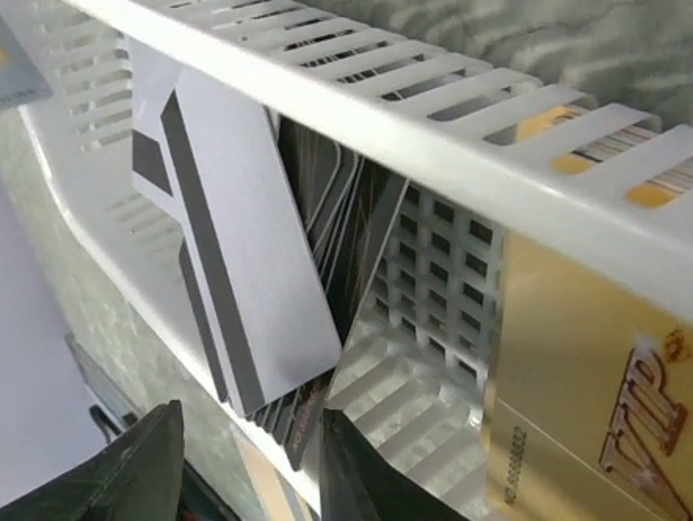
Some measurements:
If a plate must go to the right of both the gold card near 663,415 and the leaning grey-striped card near 240,242 in the image, which one must it go beside, the gold card near 663,415 or the leaning grey-striped card near 240,242?
A: the gold card
B: the leaning grey-striped card
-> A: the gold card
Would the gold card near 663,415 have to shift right in the image to move horizontally toward the leaning grey-striped card near 240,242?
A: no
B: yes
-> A: no
If you pan a magnifier upward starting at the photo's bottom edge, which of the leaning grey-striped card near 240,242 or the gold card near 663,415 does it pass over first?
A: the leaning grey-striped card
B: the gold card
-> B: the gold card
